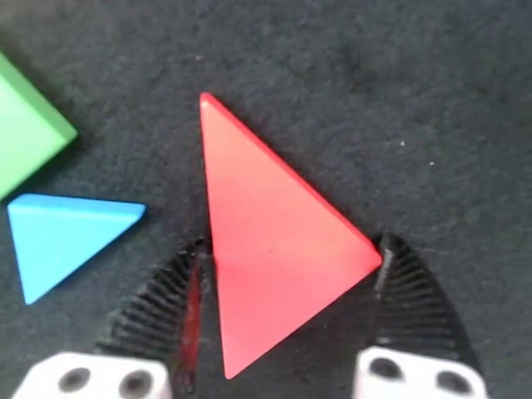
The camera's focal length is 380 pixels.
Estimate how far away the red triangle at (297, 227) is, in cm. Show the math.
Real size ≈ 4.0 cm
Edge pixels: (212, 236), (349, 223)
Size in pixels = √((349 - 212)² + (236 - 223)²) = 138 px
Depth = focal length · real size / size in pixels = 380 · 4.0 / 138 = 11.0 cm
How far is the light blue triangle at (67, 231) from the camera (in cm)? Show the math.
Real size ≈ 2.3 cm
Edge pixels: (39, 194), (88, 259)
Size in pixels = √((88 - 39)² + (259 - 194)²) = 81 px
Depth = focal length · real size / size in pixels = 380 · 2.3 / 81 = 10.8 cm
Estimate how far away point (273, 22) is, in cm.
9.2
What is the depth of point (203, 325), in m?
0.131
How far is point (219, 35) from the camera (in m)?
0.093
